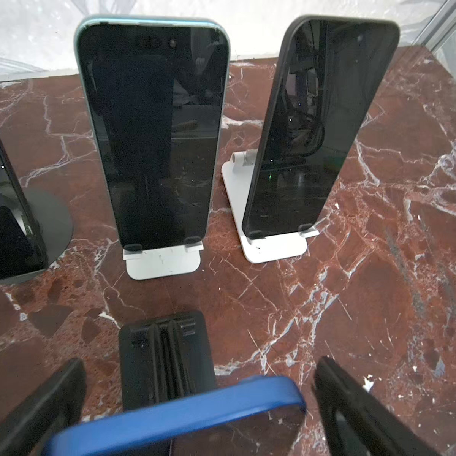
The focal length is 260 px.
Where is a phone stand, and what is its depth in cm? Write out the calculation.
Pixel: (174, 260)
Edge pixels: (126, 265), (200, 257)
Span in pixels = sqrt((200 - 126)**2 + (265 - 257)**2) = 74 px
True span ~ 6.6 cm
Depth = focal length * true span / span in pixels = 260 * 6.6 / 74 = 23.2 cm
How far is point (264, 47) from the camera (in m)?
0.41
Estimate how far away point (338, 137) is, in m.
0.18
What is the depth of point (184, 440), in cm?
6.3
